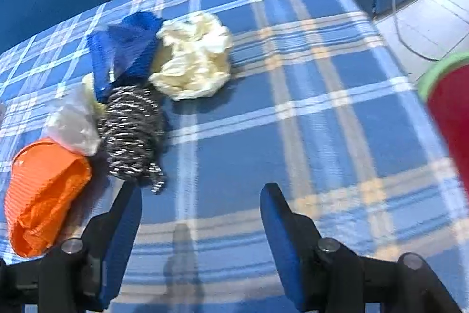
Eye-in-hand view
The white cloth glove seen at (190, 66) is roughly 53 millimeters across.
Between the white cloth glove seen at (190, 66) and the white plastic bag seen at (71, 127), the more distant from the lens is the white cloth glove.
